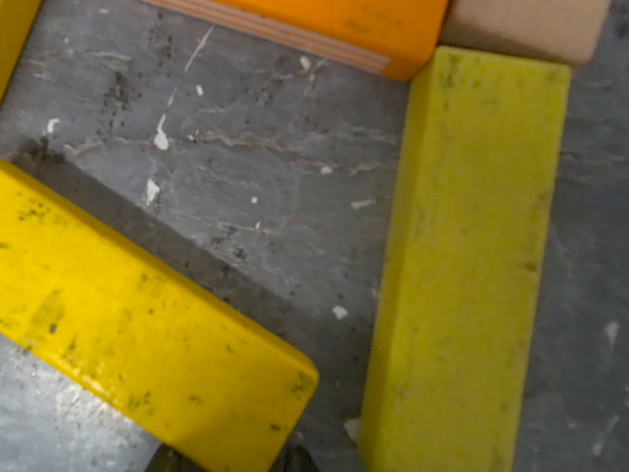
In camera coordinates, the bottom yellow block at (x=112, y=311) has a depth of 7.8 cm.
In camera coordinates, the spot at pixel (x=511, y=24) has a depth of 9.5 cm.
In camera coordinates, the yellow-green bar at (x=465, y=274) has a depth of 9.3 cm.
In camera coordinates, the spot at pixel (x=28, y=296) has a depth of 7.4 cm.
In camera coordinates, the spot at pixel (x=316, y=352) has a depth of 10.2 cm.
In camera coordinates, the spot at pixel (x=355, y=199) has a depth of 10.3 cm.
